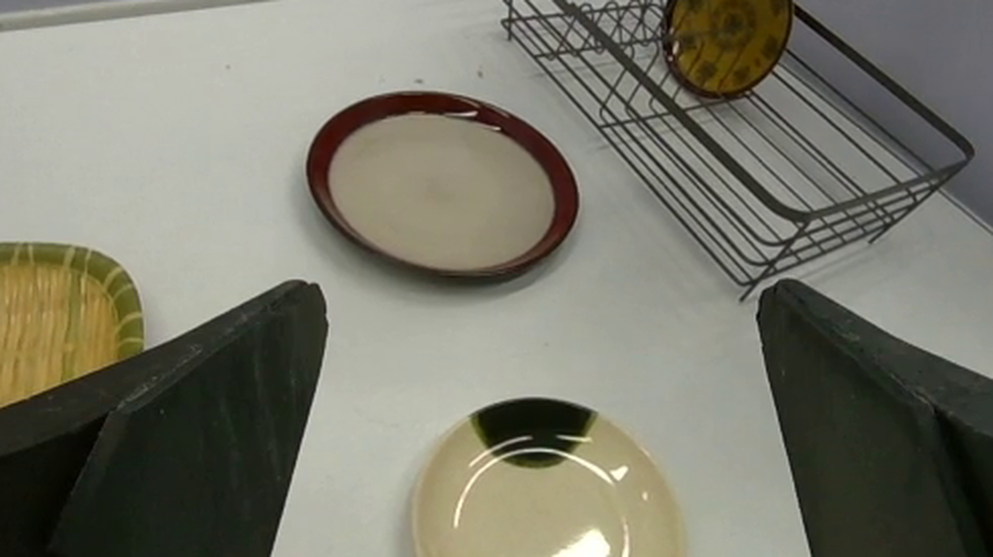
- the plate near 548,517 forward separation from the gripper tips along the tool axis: 6.0 cm
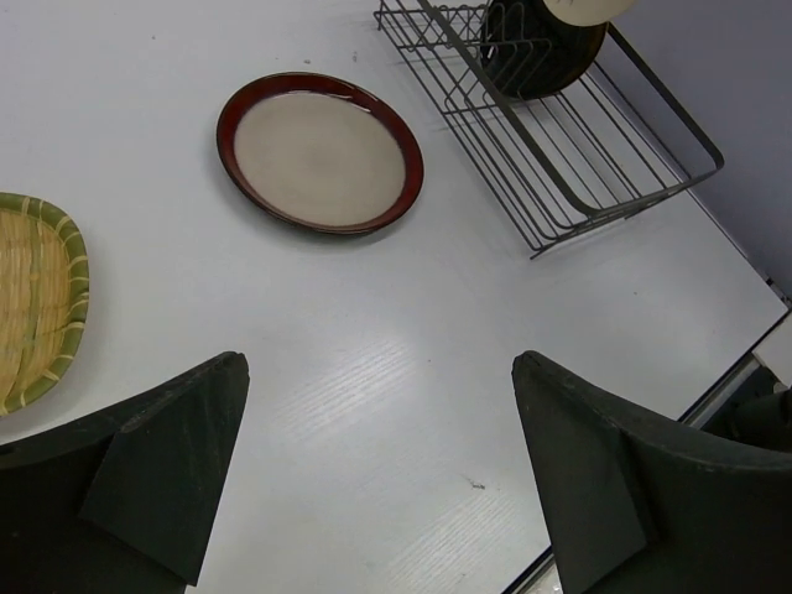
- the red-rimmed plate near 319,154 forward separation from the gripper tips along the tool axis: 34.3 cm
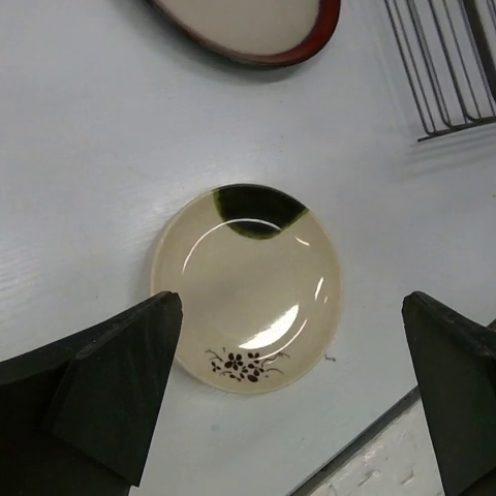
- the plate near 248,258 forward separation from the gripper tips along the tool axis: 10.8 cm
